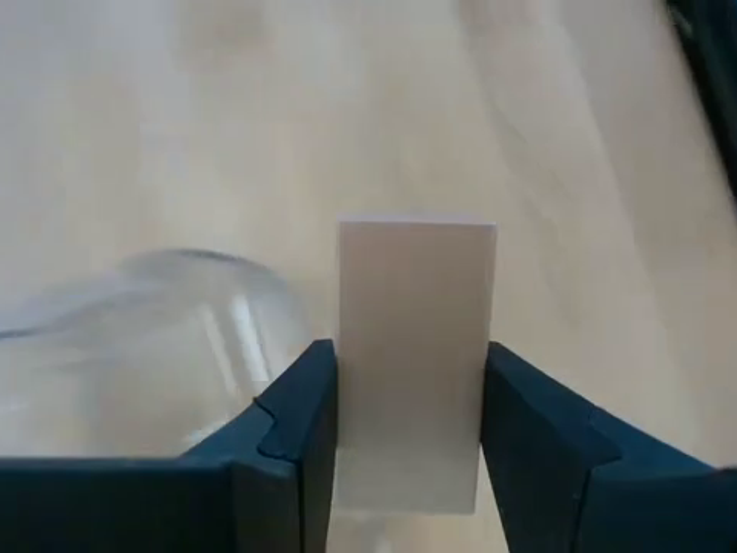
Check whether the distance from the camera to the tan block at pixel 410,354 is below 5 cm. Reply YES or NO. NO
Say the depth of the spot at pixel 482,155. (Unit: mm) ~267 mm
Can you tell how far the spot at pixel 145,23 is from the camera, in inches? ~11.1 in
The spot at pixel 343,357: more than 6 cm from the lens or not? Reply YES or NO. YES
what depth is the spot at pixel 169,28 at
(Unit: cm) ~28.0 cm
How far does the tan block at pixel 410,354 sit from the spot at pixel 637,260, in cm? ~21.1 cm
